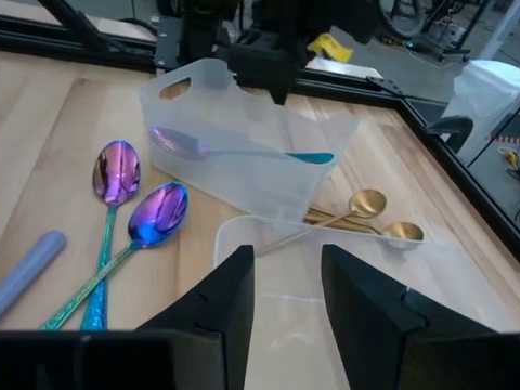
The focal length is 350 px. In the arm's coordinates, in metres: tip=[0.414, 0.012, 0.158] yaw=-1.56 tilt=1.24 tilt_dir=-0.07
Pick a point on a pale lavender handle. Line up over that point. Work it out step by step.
Pale lavender handle: at (49, 245)
Spot straight below the gripper: below the picture
Error right in the picture ~ -0.142 m
Error up in the picture ~ 0.112 m
Picture right, in the arm's axes = (cos(yaw), sin(yaw)) = (cos(-1.56), sin(-1.56)) = (0.011, -1.000)
Picture up, in the arm's axes = (-sin(yaw), cos(yaw)) = (1.000, 0.011)
Move = error right * picture right + error up * picture up = -0.142 * (0.011, -1.000) + 0.112 * (1.000, 0.011) = (0.110, 0.143) m
New position = tip + move = (0.414, 0.012) + (0.110, 0.143) = (0.524, 0.155) m
Length of the move = sqrt(0.110**2 + 0.143**2) = 0.180 m
Lined up before the move (within 0.02 m)? 0.180 >= 0.02, so no
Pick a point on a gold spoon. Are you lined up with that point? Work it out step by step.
Gold spoon: at (368, 200)
Spot straight below the gripper: below the picture
Error right in the picture ~ 0.148 m
Error up in the picture ~ 0.226 m
Picture right, in the arm's axes = (cos(yaw), sin(yaw)) = (cos(-1.56), sin(-1.56)) = (0.011, -1.000)
Picture up, in the arm's axes = (-sin(yaw), cos(yaw)) = (1.000, 0.011)
Move = error right * picture right + error up * picture up = 0.148 * (0.011, -1.000) + 0.226 * (1.000, 0.011) = (0.228, -0.146) m
New position = tip + move = (0.414, 0.012) + (0.228, -0.146) = (0.642, -0.134) m
Length of the move = sqrt(0.228**2 + (-0.146)**2) = 0.271 m
Lined up (within 0.02 m)? 0.271 >= 0.02, so no
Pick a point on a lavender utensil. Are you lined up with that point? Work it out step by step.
Lavender utensil: at (157, 218)
Spot straight below the gripper: below the picture
Error right in the picture ~ -0.065 m
Error up in the picture ~ 0.144 m
Picture right, in the arm's axes = (cos(yaw), sin(yaw)) = (cos(-1.56), sin(-1.56)) = (0.011, -1.000)
Picture up, in the arm's axes = (-sin(yaw), cos(yaw)) = (1.000, 0.011)
Move = error right * picture right + error up * picture up = -0.065 * (0.011, -1.000) + 0.144 * (1.000, 0.011) = (0.143, 0.067) m
New position = tip + move = (0.414, 0.012) + (0.143, 0.067) = (0.557, 0.079) m
Length of the move = sqrt(0.143**2 + 0.067**2) = 0.158 m
Lined up (within 0.02 m)? 0.158 >= 0.02, so no
